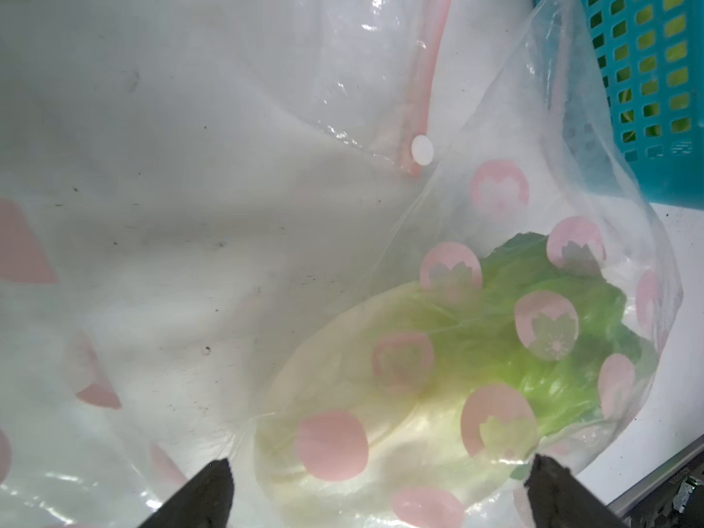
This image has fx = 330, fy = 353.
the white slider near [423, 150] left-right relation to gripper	Right.
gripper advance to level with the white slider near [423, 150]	14.1 centimeters.
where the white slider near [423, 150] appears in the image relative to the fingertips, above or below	Above.
